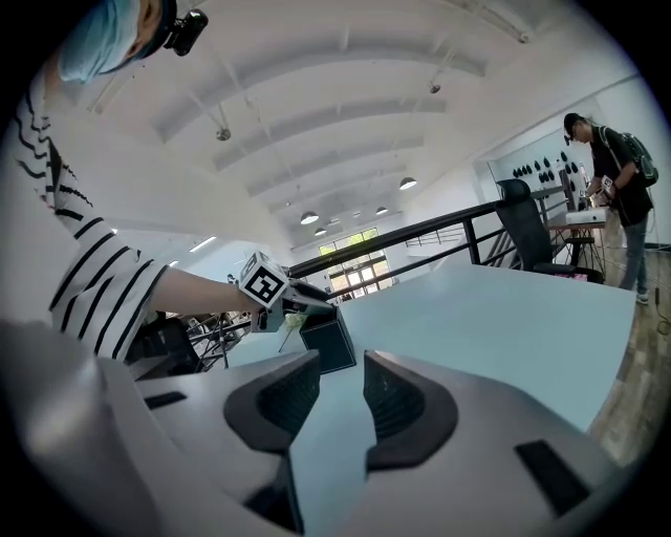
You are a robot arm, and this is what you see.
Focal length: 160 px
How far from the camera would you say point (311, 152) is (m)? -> 3.63
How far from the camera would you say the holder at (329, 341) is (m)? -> 0.32
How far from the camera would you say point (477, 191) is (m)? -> 3.24
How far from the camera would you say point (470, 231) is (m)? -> 0.90
